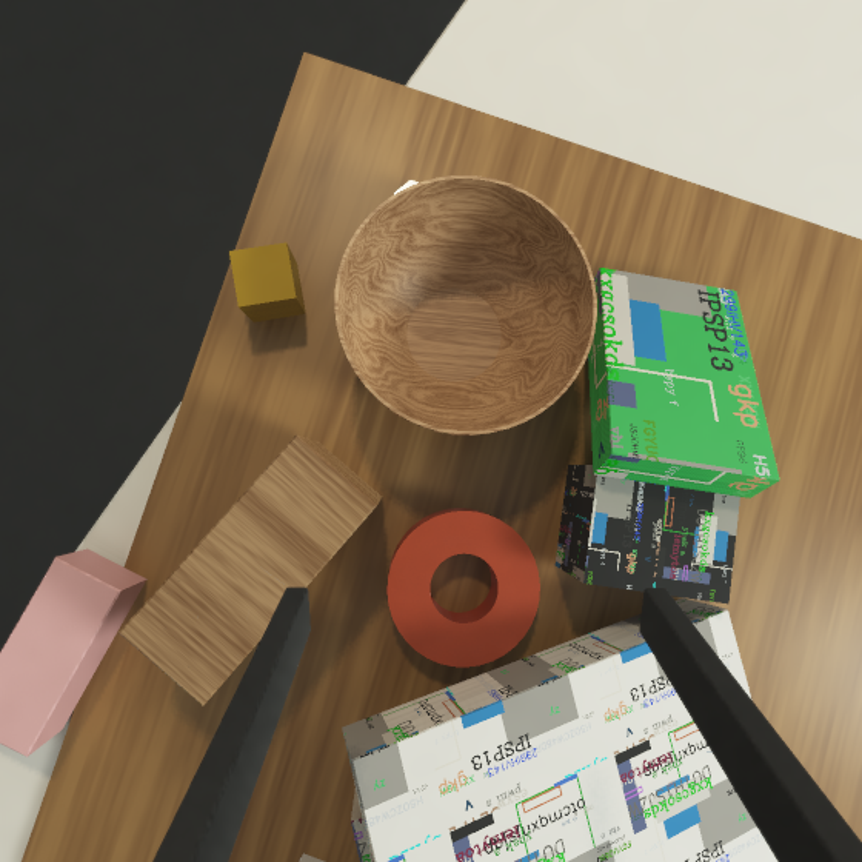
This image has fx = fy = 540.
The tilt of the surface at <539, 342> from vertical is 39°.
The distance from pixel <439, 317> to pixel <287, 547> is 13.7 centimetres.
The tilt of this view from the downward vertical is 5°.
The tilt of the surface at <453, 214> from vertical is 21°.
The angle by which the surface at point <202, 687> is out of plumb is 89°.
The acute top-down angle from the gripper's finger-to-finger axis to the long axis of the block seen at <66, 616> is 62°.
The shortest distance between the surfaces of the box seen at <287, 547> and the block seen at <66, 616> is 1.9 centimetres.
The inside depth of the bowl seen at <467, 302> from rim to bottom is 5.4 centimetres.
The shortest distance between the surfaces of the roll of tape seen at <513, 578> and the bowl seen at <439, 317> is 4.0 centimetres.
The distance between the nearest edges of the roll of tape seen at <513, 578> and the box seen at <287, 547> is 2.1 centimetres.
